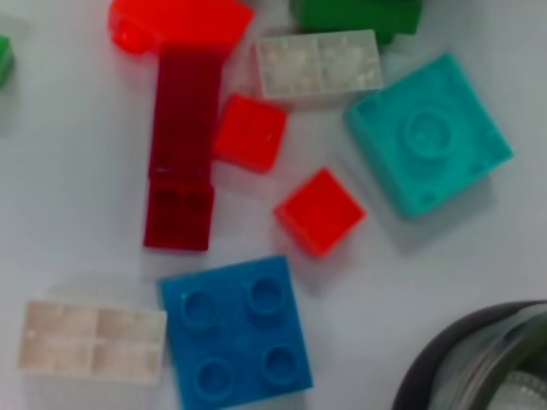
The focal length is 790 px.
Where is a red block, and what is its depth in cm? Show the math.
Location: (318, 214)
Endpoints: (294, 236), (345, 192)
Apparent size = sqrt((345 - 294)^2 + (236 - 192)^2) = 67 px
Physical size ≈ 1.7 cm
Distance = focal length * physical size / apparent size = 790 * 1.7 / 67 = 20.0 cm
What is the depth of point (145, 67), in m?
0.207
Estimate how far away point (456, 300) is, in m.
0.209
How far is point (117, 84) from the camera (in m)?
0.204
